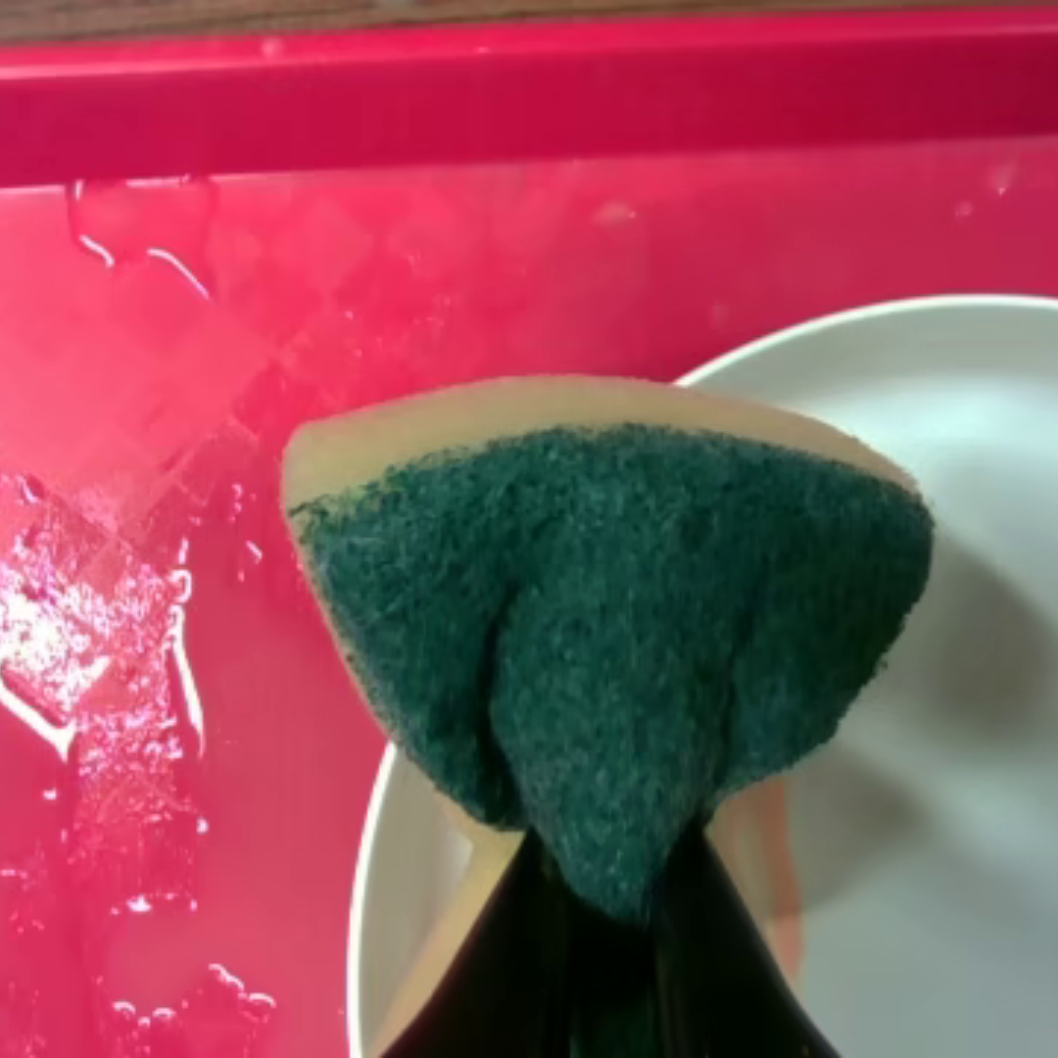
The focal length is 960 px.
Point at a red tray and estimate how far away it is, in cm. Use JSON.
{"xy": [63, 263], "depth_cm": 14.9}
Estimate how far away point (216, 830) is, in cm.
14.3
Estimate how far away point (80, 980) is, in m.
0.14
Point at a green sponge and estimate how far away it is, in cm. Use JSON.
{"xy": [615, 592], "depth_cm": 8.0}
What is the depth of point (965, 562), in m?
0.15
